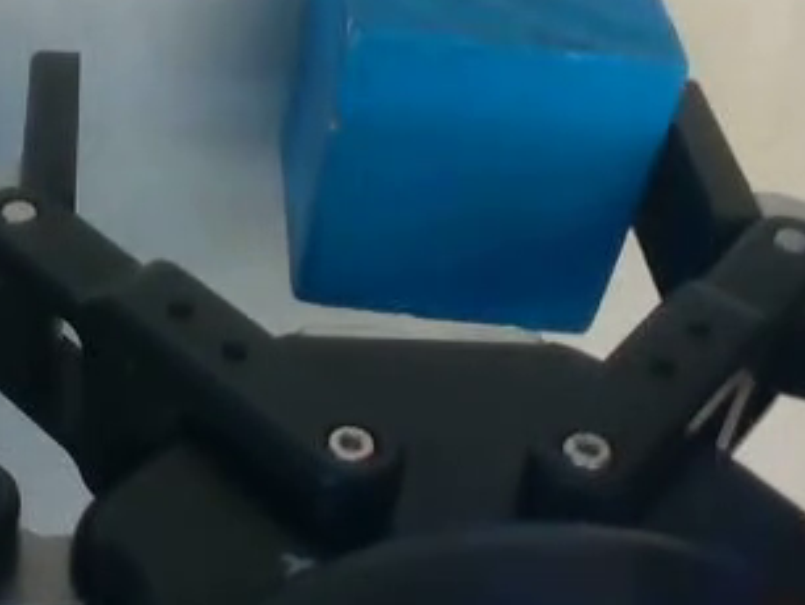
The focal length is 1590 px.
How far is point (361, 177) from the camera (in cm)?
23.8
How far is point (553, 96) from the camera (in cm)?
22.9
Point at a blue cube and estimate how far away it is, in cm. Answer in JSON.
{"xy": [493, 74], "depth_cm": 22.7}
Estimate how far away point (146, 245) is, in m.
0.307
